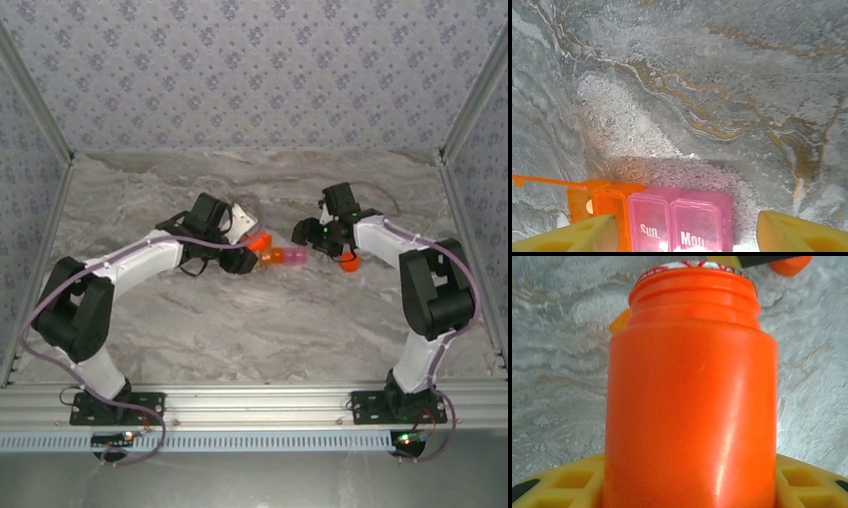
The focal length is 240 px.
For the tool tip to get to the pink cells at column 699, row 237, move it 0.006 meters right, 0.025 meters down and 0.015 meters forward.
